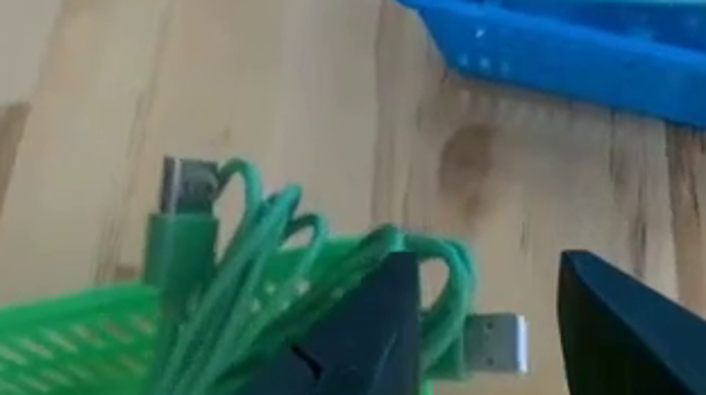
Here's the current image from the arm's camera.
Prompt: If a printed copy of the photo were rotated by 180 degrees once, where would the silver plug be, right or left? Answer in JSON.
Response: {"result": "left"}

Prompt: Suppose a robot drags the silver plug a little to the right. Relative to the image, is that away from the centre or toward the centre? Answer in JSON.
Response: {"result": "away from the centre"}

